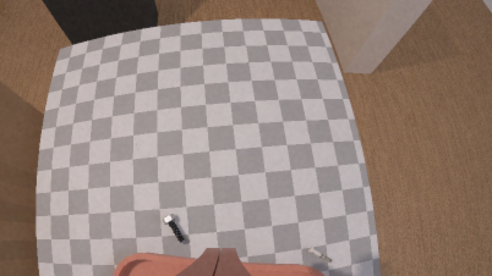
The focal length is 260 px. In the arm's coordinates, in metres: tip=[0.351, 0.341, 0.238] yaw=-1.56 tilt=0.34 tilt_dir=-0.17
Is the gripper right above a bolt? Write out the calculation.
Bolt: at (174, 226)
Where the gripper would land: (223, 238)
Gap right in the image: about -0.063 m
Gap up in the image: about 0.016 m
Image right, in the arm's axes = (cos(yaw), sin(yaw)) = (cos(-1.56), sin(-1.56)) = (0.011, -1.000)
Image up, in the arm's axes = (-sin(yaw), cos(yaw)) = (1.000, 0.011)
Move = gap right * image right + gap up * image up = -0.063 * (0.011, -1.000) + 0.016 * (1.000, 0.011) = (0.015, 0.063) m
Target = tip + move = (0.351, 0.341) + (0.015, 0.063) = (0.366, 0.404) m
Distance to move = sqrt(0.015^2 + 0.063^2) = 0.065 m
Lined up (within 0.02 m)? 0.065 >= 0.02, so no
